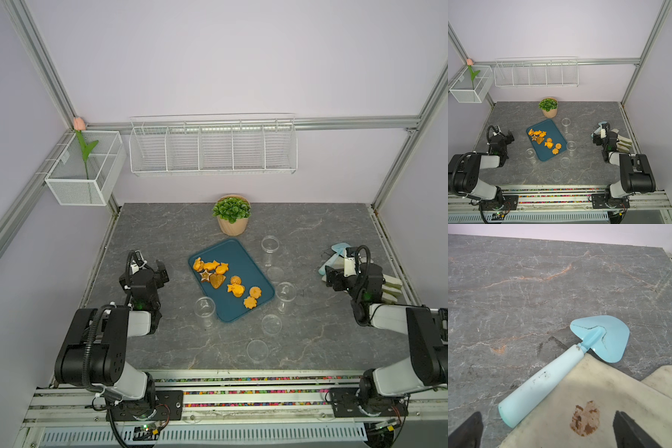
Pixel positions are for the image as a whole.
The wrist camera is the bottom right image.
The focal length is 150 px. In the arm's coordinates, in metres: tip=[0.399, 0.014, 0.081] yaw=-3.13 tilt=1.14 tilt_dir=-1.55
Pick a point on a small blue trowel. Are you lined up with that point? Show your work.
Small blue trowel: at (564, 368)
Spot straight below the gripper: (549, 436)
Gap right in the image ≈ 0.017 m
Gap up in the image ≈ 0.057 m
Image right, in the arm's axes = (cos(yaw), sin(yaw)) = (cos(-3.13), sin(-3.13)) = (-1.000, -0.012)
Image up, in the arm's axes = (-sin(yaw), cos(yaw)) = (0.012, -1.000)
Move = gap right · image right + gap up · image up = 0.017 · (-1.000, -0.012) + 0.057 · (0.012, -1.000) = (-0.016, -0.057) m
New position = tip + move = (0.399, 0.014) + (-0.016, -0.057) = (0.383, -0.043) m
Length of the move = √((-0.016)² + (-0.057)²) = 0.059 m
Lined up (within 0.02 m)? 0.059 ≥ 0.02, so no
